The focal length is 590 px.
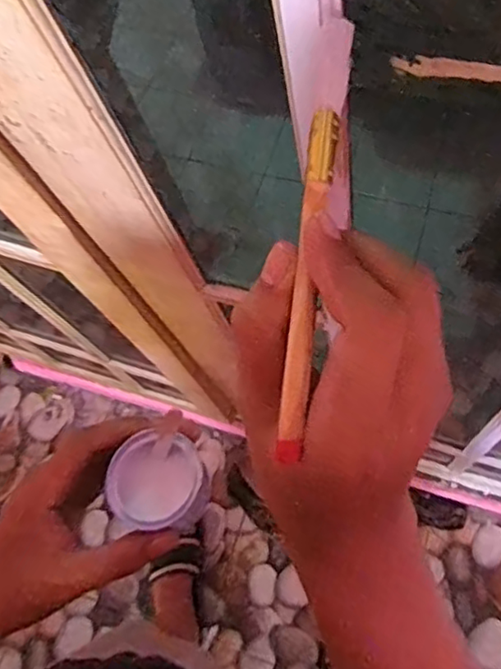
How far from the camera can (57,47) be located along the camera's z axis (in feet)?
1.024

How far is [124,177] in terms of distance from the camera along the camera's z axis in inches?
17.13

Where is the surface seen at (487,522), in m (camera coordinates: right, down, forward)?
(0.530, 0.393, 1.357)

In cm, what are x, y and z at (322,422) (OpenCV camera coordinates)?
(2.5, 2.6, 20.4)

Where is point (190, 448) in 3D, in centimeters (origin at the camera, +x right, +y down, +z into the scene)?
(-3.5, 6.5, 39.8)

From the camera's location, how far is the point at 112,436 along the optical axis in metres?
0.407

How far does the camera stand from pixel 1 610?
410 mm

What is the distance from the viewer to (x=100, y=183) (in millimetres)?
450

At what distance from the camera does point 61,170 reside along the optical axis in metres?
0.454

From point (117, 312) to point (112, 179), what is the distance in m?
0.303

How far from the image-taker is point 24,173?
1.568 feet

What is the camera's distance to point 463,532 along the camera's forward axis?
4.401 ft

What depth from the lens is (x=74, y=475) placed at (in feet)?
1.320

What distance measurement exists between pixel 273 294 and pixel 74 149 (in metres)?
0.262
